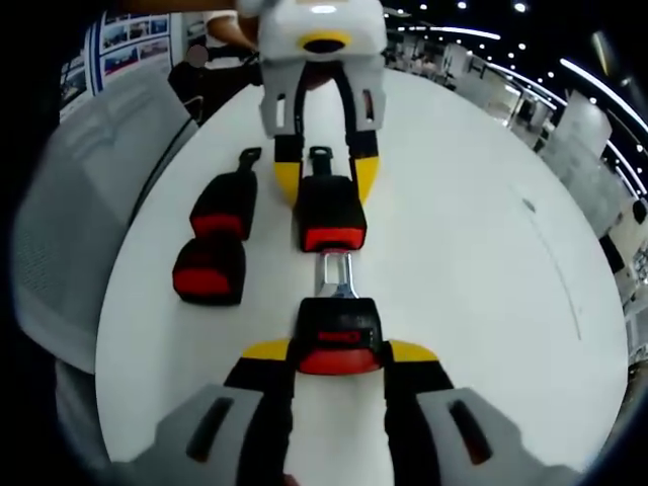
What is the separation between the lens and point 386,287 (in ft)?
0.52

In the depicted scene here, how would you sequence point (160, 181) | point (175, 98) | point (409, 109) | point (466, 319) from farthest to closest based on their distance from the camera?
point (409, 109)
point (175, 98)
point (160, 181)
point (466, 319)

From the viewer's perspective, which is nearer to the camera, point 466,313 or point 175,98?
point 466,313

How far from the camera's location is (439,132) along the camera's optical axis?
37.0cm

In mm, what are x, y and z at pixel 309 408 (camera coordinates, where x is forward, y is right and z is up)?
(104, -13, -99)

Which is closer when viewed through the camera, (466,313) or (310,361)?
(310,361)

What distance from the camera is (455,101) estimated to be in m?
0.71

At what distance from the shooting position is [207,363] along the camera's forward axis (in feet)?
0.36

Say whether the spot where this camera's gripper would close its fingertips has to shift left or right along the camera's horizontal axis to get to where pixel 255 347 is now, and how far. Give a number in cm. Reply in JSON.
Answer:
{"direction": "left", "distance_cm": 4.0}

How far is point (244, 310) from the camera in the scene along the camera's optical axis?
0.452ft

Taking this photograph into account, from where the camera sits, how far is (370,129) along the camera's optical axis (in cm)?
14.4

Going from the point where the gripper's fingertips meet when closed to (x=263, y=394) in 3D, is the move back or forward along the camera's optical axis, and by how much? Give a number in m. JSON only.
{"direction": "back", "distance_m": 0.068}

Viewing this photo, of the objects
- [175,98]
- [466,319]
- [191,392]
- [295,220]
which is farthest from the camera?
[175,98]

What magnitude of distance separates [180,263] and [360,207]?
0.454ft

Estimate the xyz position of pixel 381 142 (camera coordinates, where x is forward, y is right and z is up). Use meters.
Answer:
(0.294, 0.077, 0.162)

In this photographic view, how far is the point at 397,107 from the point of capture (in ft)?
1.41

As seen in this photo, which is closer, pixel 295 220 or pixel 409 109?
pixel 295 220

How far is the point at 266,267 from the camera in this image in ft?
0.52

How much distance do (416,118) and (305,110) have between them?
0.25m

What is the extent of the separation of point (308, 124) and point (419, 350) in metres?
0.35

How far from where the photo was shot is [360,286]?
0.16 m

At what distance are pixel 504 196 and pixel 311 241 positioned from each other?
0.33 meters

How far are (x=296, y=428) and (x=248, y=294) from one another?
0.327 feet

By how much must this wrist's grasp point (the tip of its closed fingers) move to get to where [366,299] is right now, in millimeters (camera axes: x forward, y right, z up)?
(3, 18, 30)

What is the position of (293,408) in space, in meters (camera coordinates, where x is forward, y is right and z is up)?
(0.103, -0.023, -0.099)

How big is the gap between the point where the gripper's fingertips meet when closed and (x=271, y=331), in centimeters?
4.4

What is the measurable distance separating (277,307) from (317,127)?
290 millimetres
